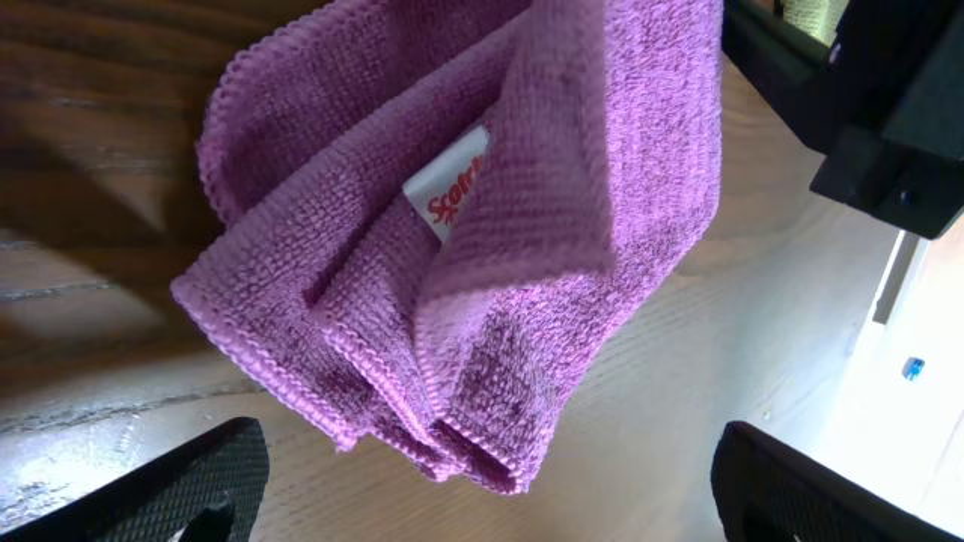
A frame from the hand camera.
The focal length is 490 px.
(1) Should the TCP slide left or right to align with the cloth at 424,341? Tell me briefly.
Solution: For the cloth at 424,341, it's left.
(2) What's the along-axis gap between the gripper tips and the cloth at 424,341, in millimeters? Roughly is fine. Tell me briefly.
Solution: That'd be 15 mm.
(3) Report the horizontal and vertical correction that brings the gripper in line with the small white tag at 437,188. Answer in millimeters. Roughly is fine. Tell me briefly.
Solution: Go 9 mm left and 42 mm up.
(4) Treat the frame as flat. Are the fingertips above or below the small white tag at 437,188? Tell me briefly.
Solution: The fingertips appear below the small white tag at 437,188 in the frame.
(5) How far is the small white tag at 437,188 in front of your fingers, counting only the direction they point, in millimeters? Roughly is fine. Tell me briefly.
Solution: Approximately 29 mm.
